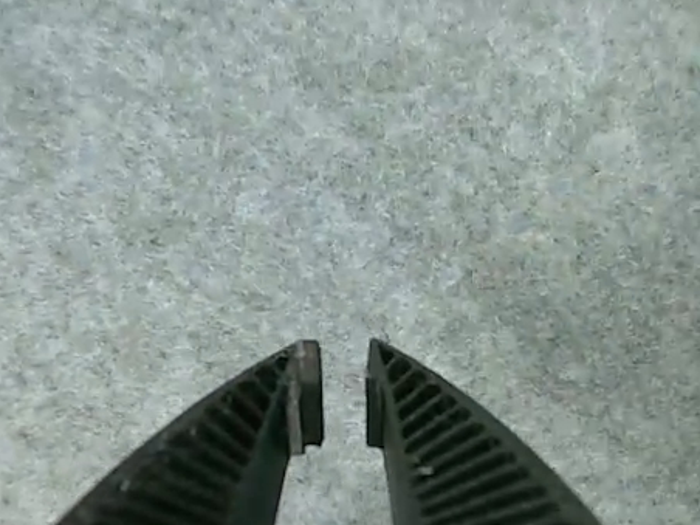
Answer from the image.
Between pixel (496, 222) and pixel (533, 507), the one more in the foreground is pixel (533, 507).
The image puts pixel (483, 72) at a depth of 18.8 cm.
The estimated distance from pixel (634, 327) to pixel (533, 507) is 12.5 cm.
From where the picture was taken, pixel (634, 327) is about 19.8 cm away.
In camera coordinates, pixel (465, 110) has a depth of 18.9 cm.
